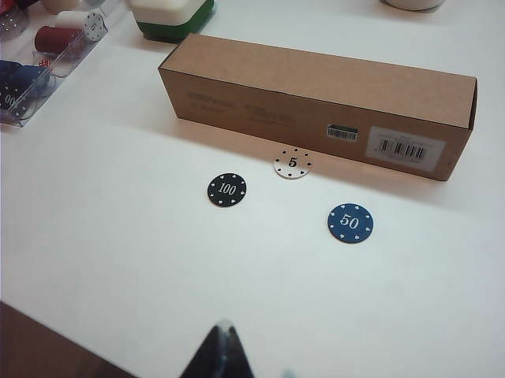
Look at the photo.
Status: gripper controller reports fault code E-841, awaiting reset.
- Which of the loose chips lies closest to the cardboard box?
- The white chip marked 5
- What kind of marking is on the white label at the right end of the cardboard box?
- The label has a black barcode printed on it.
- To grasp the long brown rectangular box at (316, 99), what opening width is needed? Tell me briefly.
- Close to 92mm.
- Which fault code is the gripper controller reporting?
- The gripper controller is reporting fault code E-841.
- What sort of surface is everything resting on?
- A smooth white tabletop
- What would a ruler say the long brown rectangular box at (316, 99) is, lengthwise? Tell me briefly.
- Probably 288mm.
